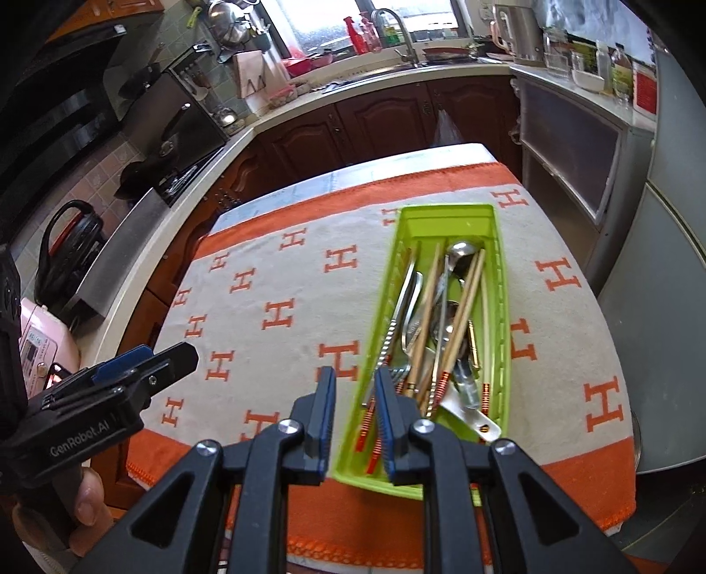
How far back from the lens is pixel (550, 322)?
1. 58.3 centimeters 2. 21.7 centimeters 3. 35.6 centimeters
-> 2. 21.7 centimeters
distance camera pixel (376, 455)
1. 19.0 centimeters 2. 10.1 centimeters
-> 1. 19.0 centimeters
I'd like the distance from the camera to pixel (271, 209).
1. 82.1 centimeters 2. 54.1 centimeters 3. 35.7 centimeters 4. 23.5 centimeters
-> 2. 54.1 centimeters
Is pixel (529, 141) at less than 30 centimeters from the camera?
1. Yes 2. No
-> 2. No
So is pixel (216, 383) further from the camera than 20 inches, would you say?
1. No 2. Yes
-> 1. No
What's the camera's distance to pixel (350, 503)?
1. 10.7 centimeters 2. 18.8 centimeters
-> 2. 18.8 centimeters
